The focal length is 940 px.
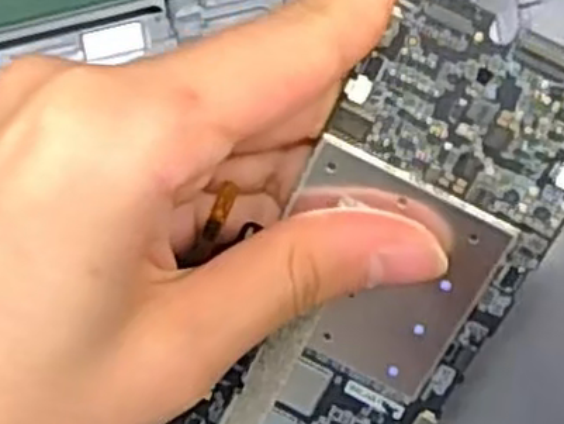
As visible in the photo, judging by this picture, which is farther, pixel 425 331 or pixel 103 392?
pixel 425 331

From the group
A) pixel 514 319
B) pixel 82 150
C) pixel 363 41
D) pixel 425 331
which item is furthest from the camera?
pixel 514 319

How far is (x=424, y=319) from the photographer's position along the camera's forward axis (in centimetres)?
17.8

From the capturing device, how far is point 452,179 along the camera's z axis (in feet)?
0.559

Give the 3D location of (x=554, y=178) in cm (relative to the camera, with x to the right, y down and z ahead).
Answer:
(4.6, -0.5, 16.7)

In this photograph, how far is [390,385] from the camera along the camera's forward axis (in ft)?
0.599

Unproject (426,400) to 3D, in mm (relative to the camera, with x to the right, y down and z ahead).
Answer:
(28, 37, 183)

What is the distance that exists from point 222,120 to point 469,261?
0.056 meters

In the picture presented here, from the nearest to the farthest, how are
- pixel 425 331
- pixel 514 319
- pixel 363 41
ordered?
pixel 363 41 → pixel 425 331 → pixel 514 319

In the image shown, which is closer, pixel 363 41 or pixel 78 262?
pixel 78 262

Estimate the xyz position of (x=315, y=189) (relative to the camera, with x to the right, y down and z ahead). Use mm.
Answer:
(6, -4, 175)

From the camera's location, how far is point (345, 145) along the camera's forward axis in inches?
6.75

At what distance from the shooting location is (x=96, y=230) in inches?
5.34

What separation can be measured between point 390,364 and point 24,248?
0.254 feet

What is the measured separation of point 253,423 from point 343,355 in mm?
24

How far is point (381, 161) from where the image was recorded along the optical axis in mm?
172

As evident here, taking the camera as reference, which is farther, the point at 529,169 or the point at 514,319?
the point at 514,319

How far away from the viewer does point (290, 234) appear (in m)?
0.163

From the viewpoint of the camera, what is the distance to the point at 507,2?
8.05 inches

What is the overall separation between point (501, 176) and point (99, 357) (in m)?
0.077

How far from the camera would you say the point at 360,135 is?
0.561 feet

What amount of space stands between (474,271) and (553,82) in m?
0.035

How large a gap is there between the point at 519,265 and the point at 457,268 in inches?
0.42
